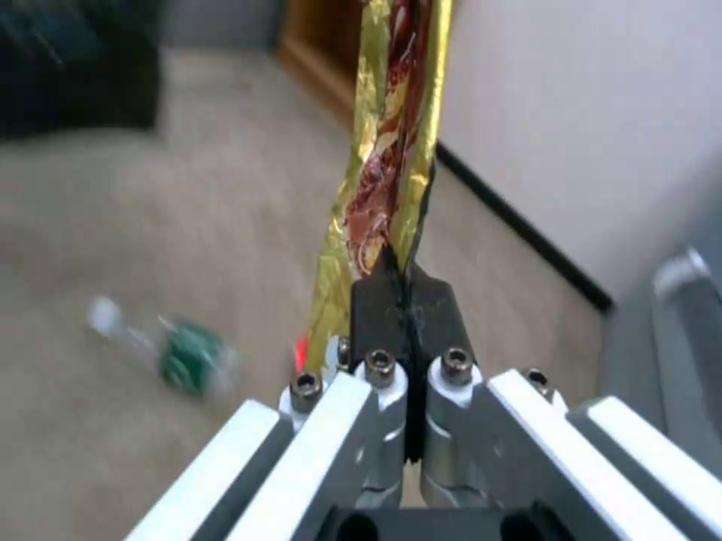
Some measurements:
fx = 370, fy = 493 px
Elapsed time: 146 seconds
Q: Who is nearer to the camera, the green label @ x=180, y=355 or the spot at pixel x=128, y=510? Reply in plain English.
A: Between the green label @ x=180, y=355 and the spot at pixel x=128, y=510, the lens is nearest to the spot at pixel x=128, y=510.
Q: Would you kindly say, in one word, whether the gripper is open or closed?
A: Closed
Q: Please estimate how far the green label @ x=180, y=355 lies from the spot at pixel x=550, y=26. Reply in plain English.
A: The direct distance between the green label @ x=180, y=355 and the spot at pixel x=550, y=26 works out to 1182 millimetres.
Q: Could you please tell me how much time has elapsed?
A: The elapsed time is 146 seconds.
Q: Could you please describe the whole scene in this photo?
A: A robotic gripper with dark fingertips is holding a shiny gold and brown wrapper above a beige carpeted floor. A clear plastic bottle with a green label lies on the carpet to the left. A pale surface and a brown wooden edge can be seen in the blurry background.
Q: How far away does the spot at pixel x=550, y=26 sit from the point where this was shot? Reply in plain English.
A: Seen from the camera, the spot at pixel x=550, y=26 lies at a depth of 1078 millimetres.
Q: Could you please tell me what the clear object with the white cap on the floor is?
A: It is a plastic bottle.
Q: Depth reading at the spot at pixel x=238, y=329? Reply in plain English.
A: The estimated depth of the spot at pixel x=238, y=329 from the camera is 558 millimetres.
